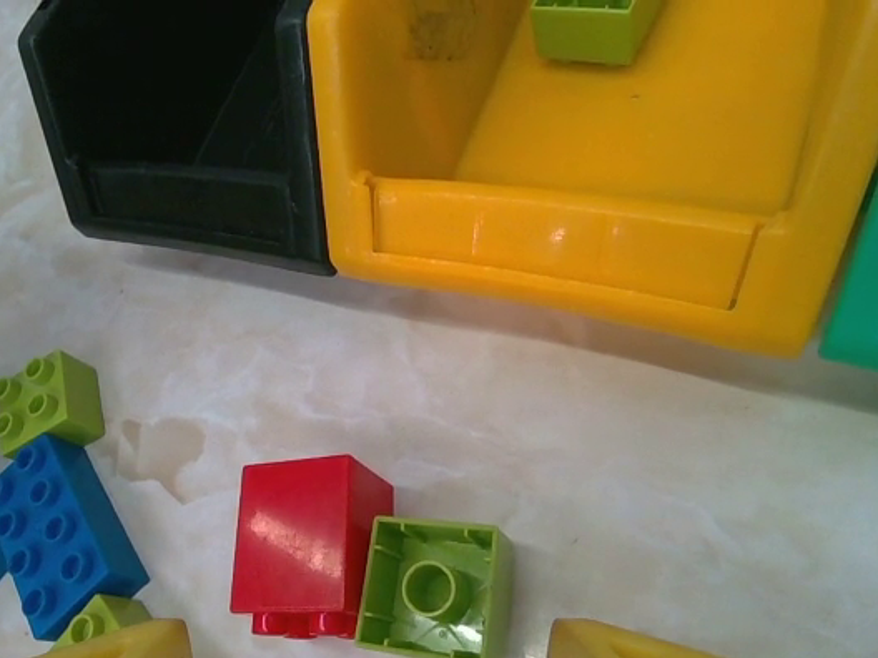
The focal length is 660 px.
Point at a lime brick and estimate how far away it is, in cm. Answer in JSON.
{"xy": [591, 25], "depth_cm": 19.8}
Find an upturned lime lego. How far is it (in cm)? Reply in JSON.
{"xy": [433, 590], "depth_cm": 15.9}
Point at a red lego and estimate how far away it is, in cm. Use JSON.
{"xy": [308, 540], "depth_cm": 16.0}
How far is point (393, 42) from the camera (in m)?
0.17
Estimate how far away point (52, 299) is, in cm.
28.6
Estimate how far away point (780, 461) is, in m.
0.15
